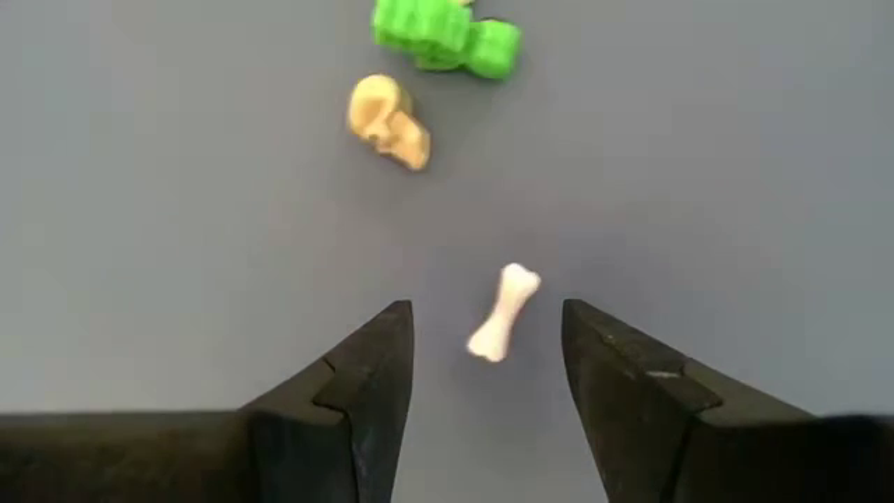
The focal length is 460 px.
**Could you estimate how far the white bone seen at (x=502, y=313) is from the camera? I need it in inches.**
It's 4.6 in away.

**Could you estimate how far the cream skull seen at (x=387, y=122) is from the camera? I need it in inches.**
It's 4.3 in away.

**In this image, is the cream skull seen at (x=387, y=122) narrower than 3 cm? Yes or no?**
Yes

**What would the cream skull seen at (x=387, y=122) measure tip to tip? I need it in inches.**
It's 0.9 in long.

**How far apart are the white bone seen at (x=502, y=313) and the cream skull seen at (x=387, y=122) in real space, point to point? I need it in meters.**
Approximately 0.055 m.

